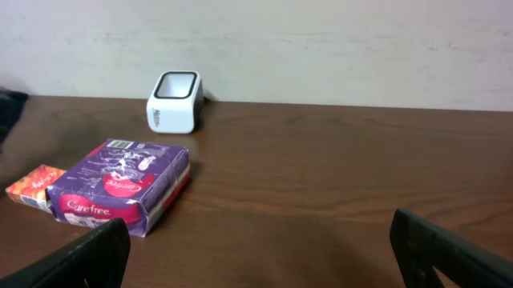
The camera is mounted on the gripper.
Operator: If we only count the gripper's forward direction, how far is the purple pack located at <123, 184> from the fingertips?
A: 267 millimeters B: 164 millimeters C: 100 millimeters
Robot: B: 164 millimeters
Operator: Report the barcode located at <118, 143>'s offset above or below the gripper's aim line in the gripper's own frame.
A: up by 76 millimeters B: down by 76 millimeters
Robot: B: down by 76 millimeters
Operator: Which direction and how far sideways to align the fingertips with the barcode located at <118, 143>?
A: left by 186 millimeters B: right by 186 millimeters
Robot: A: left by 186 millimeters
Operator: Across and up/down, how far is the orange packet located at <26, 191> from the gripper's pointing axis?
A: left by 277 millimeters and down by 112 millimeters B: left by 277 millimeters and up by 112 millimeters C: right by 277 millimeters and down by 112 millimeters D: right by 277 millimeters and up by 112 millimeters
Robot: A: left by 277 millimeters and down by 112 millimeters
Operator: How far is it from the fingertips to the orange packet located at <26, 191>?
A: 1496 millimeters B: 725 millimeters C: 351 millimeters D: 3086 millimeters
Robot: C: 351 millimeters
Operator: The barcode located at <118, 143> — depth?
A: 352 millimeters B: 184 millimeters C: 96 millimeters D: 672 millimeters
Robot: A: 352 millimeters
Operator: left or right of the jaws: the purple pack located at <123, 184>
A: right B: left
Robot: B: left
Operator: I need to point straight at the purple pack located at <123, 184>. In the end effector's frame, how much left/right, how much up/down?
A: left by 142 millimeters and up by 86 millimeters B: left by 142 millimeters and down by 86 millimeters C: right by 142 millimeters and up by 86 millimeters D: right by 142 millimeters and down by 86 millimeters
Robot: B: left by 142 millimeters and down by 86 millimeters
